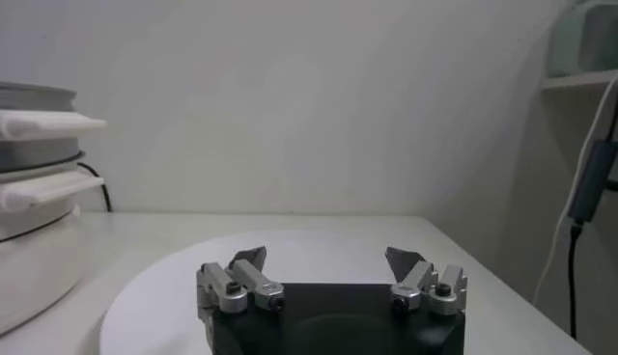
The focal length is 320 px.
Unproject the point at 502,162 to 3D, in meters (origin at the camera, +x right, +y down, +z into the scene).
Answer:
(0.401, -0.034, 0.663)

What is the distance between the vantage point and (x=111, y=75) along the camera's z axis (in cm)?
57.8

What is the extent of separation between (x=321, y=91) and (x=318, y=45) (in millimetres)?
81

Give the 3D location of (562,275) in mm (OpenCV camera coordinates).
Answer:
(558, 216, 700)

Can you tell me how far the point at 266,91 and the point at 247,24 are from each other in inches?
4.74

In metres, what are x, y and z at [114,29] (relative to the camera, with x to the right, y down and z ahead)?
(-0.354, -0.267, 0.559)

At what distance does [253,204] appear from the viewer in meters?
0.643

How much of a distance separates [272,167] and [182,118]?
0.639 ft

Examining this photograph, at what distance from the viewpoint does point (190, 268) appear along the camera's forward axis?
37.5cm

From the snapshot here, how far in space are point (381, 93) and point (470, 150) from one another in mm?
224

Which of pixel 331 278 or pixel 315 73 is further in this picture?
pixel 315 73

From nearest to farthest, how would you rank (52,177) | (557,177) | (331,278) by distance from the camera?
(52,177) → (331,278) → (557,177)

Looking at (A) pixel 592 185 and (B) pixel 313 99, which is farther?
(B) pixel 313 99

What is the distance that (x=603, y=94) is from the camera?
594mm

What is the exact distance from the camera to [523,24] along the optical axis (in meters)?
0.600

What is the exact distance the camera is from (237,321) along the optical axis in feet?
0.435

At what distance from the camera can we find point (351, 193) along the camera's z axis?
25.71 inches

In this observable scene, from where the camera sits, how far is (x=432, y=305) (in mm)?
147

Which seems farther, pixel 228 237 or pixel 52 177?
pixel 228 237

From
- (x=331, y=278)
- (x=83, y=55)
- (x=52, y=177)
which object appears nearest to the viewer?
(x=52, y=177)

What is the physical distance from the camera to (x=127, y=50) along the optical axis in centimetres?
56.9

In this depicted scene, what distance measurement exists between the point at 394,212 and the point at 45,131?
1.899ft

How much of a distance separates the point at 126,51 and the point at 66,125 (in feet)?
1.198
